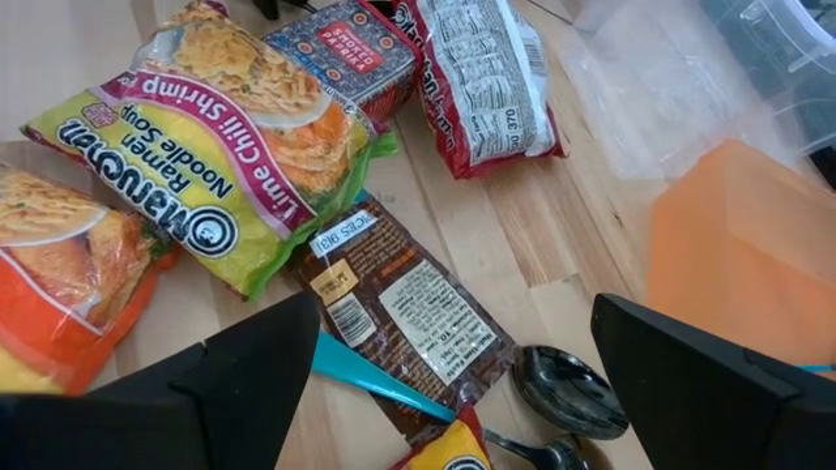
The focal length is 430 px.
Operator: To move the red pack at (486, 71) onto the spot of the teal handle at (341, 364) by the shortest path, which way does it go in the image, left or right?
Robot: left
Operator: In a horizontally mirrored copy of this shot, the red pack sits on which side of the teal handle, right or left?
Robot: left
